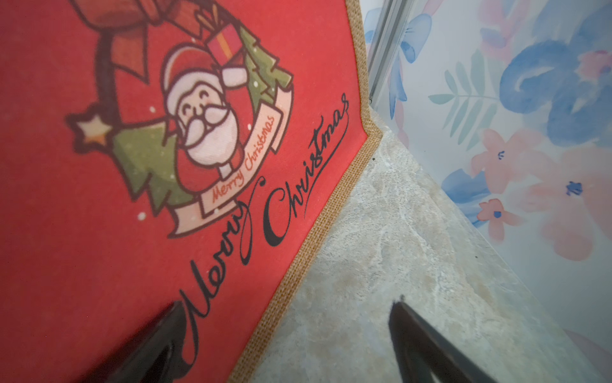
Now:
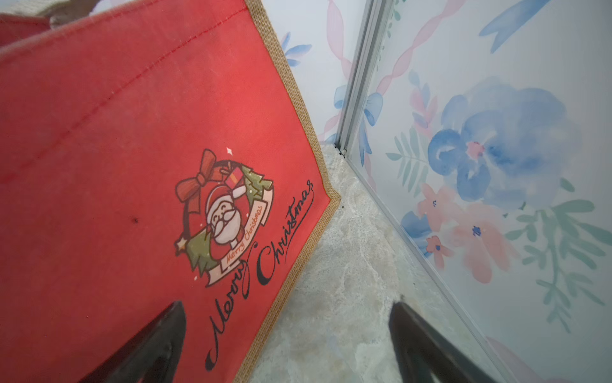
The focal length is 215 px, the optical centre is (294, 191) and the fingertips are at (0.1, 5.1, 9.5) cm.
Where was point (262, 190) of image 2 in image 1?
[274, 88]
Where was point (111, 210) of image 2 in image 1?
out of view
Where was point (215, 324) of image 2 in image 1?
[191, 301]
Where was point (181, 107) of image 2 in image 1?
out of view
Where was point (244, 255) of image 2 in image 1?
[243, 194]
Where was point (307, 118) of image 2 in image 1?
out of view
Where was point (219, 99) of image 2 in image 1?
out of view
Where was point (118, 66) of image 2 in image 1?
out of view
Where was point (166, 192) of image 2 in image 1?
out of view
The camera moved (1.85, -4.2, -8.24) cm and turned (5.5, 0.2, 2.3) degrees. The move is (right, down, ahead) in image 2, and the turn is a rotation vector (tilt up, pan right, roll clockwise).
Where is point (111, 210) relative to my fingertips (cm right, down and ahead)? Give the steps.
Same point in image 1: out of view, so can't triangulate
Estimated depth: about 10.9 cm
Right of the camera = (x - centre x) * depth / focal length = (111 - 294) * 10.9 / 215 = -9.3 cm
Down from the camera = (y - centre y) * depth / focal length = (210 - 191) * 10.9 / 215 = 1.0 cm
Offset = (right, down, depth) - fingertips = (-9.3, 1.0, 10.9) - (0.1, 5.1, 9.5) = (-9.4, -4.1, 1.4) cm
Between the fingers? no
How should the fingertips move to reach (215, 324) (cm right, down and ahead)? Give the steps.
Same point in image 1: (191, 301)
Lens distortion: small
Without the rotation = (191, 301) rotated by (-5.5, -0.2, -2.3) degrees = (189, 333)
Shift in x = 189 - 215 = -26 px
Pixels from centre = 189 - 294 = -105 px
Depth = (focal length * move right - pixels from centre * move ahead) / shift = (215 * 1.85 - (-105) * (-8.24)) / (-26) = (397.75 - 865.2) / (-26) = -467.45 / (-26) = 18.0 cm
Right of the camera: about -6.6 cm
Down from the camera: about 10.4 cm
Offset = (right, down, depth) - fingertips = (-6.6, 10.4, 18.0) - (0.1, 5.1, 9.5) = (-6.7, 5.3, 8.5) cm
Between the fingers? no
